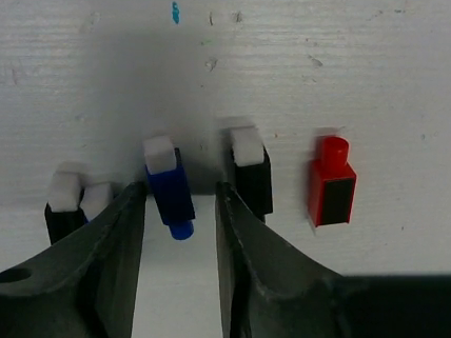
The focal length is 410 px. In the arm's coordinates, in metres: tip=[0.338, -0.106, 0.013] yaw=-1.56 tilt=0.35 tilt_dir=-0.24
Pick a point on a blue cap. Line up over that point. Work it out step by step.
Blue cap: at (169, 185)
Where the gripper would land: (186, 190)
Error right in the picture ≈ -0.006 m
Error up in the picture ≈ 0.008 m
Picture right, in the arm's axes = (cos(yaw), sin(yaw)) = (cos(-1.56), sin(-1.56)) = (0.011, -1.000)
Picture up, in the arm's axes = (-sin(yaw), cos(yaw)) = (1.000, 0.011)
Move = error right × picture right + error up × picture up = -0.006 × (0.011, -1.000) + 0.008 × (1.000, 0.011) = (0.008, 0.006) m
Target = tip + move = (0.338, -0.106) + (0.008, 0.006) = (0.346, -0.100) m
Distance to move = √(0.008² + 0.006²) = 0.010 m
Lined up to begin with (within 0.02 m)? 0.010 < 0.02, so yes
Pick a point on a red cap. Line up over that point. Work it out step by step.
Red cap: at (335, 150)
Where the gripper would land: (186, 190)
Error right in the picture ≈ 0.051 m
Error up in the picture ≈ 0.016 m
Picture right, in the arm's axes = (cos(yaw), sin(yaw)) = (cos(-1.56), sin(-1.56)) = (0.011, -1.000)
Picture up, in the arm's axes = (-sin(yaw), cos(yaw)) = (1.000, 0.011)
Move = error right × picture right + error up × picture up = 0.051 × (0.011, -1.000) + 0.016 × (1.000, 0.011) = (0.017, -0.051) m
Target = tip + move = (0.338, -0.106) + (0.017, -0.051) = (0.355, -0.157) m
Distance to move = √(0.017² + (-0.051)²) = 0.054 m
Lined up to begin with (within 0.02 m)? 0.054 ≥ 0.02, so no
